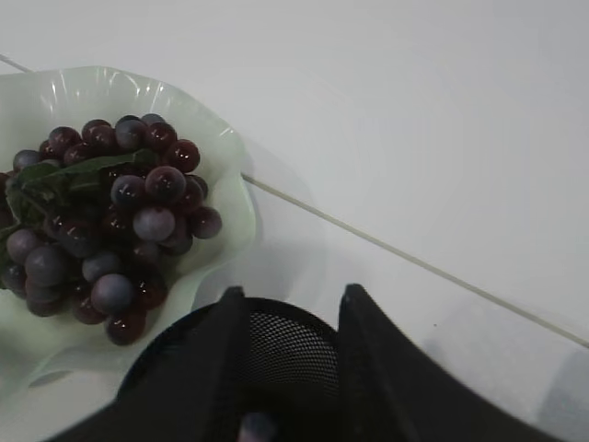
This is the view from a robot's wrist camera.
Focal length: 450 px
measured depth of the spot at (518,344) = 0.268m
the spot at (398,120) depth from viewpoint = 0.387m
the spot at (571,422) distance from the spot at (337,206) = 0.183m
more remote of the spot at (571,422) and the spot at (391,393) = the spot at (571,422)
